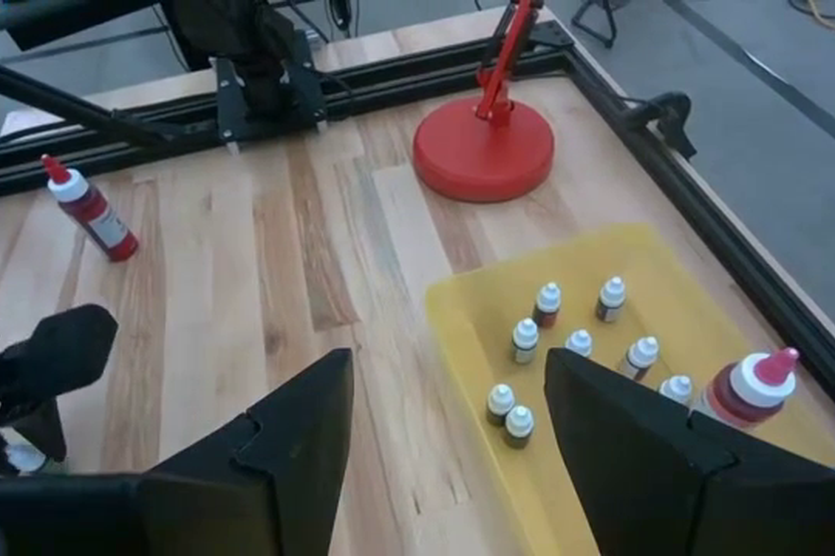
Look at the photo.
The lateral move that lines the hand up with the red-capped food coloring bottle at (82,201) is two hundred ninety-two millimetres left.
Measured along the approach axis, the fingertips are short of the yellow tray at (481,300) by three hundred six millimetres.
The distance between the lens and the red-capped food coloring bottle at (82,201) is four hundred thirty-nine millimetres.
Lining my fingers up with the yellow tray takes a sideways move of fifty-eight millimetres right.
